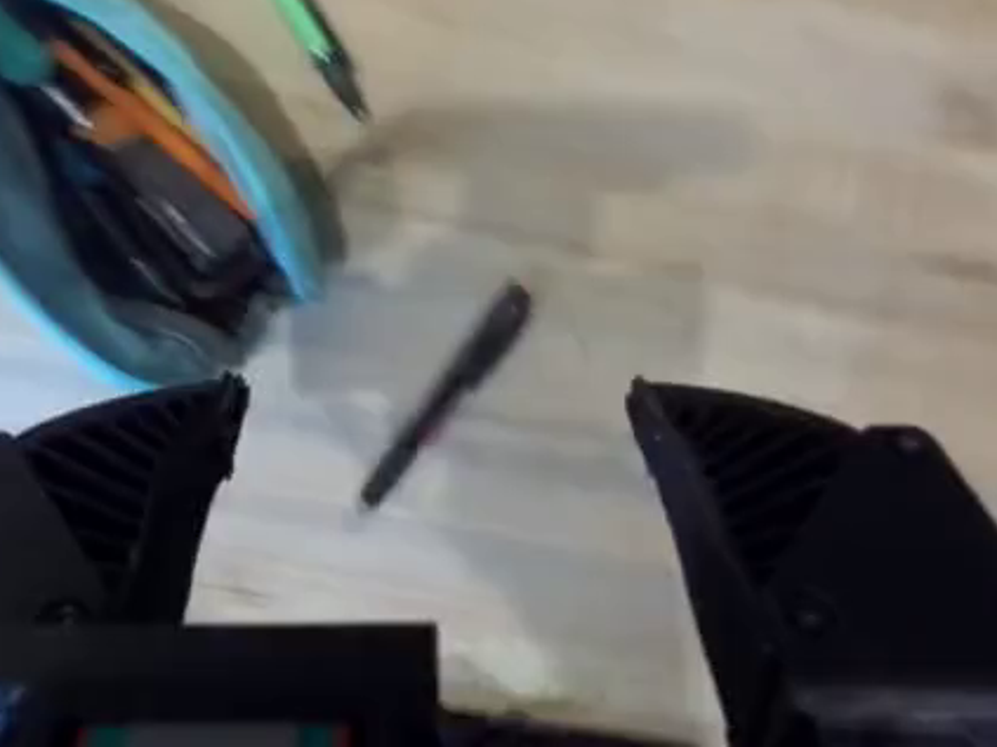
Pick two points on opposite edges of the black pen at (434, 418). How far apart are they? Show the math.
True size ≈ 13.1 cm
Opposite edges: (369, 510), (526, 291)
Size in pixels = √((526 - 369)² + (510 - 291)²) = 269 px
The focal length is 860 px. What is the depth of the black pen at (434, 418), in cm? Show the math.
Depth = focal length × true size / size in pixels = 860 × 13.1 / 269 = 41.9 cm
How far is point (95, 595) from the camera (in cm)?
11.5
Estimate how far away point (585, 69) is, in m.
0.40
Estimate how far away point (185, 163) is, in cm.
36.8
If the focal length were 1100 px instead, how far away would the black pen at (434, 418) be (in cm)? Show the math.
Depth = focal length × true size / size in pixels = 1100 × 13.1 / 269 = 53.6 cm
